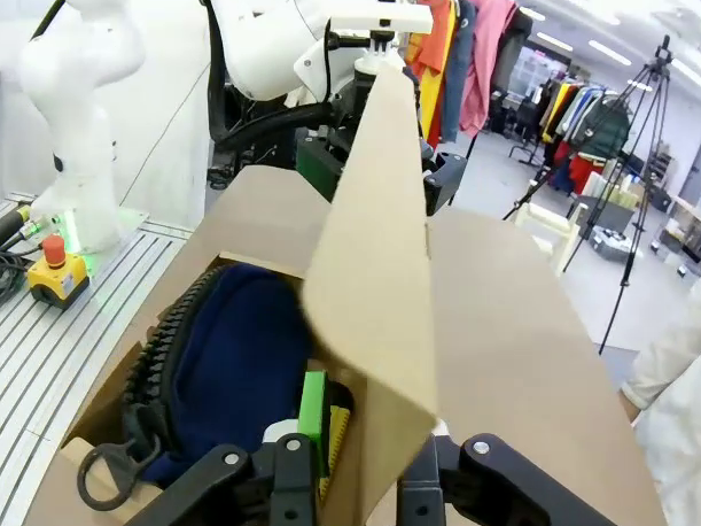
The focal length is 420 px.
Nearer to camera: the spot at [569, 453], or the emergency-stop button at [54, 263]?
spot at [569, 453]
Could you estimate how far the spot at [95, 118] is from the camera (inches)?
21.6
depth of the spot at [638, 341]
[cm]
215.7
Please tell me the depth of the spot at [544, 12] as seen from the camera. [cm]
553.5
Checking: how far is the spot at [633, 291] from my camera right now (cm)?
273.3
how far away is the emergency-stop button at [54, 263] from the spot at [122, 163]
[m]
1.297
